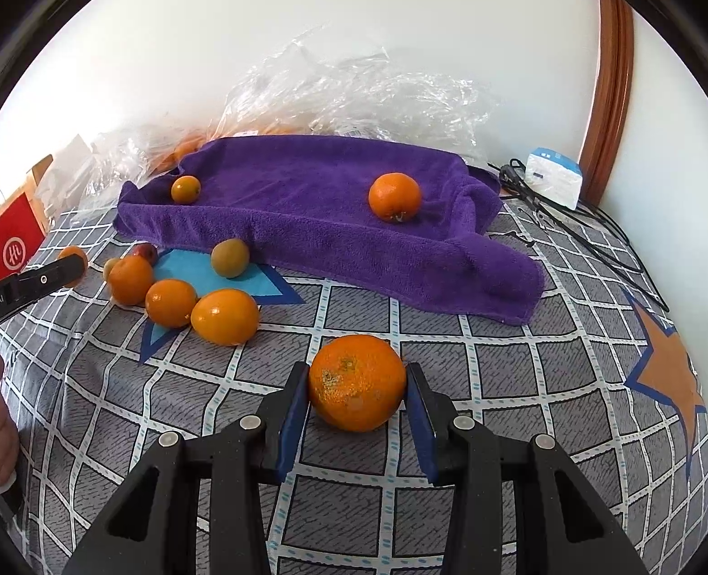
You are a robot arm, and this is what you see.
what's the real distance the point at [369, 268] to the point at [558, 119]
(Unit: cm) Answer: around 52.6cm
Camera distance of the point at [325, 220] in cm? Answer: around 16.6cm
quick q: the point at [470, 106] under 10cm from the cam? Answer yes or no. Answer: no
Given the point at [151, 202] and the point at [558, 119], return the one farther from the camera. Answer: the point at [558, 119]
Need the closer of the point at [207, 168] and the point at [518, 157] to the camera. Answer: the point at [207, 168]
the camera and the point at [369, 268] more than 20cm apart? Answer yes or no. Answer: no
